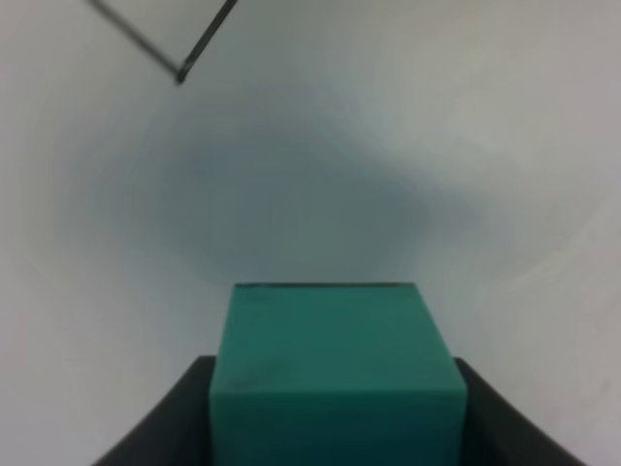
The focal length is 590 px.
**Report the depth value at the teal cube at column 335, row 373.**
0.100 m from the camera.

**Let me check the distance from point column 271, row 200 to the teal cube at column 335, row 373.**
approx 0.074 m

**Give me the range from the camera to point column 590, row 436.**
Approximately 0.174 m.

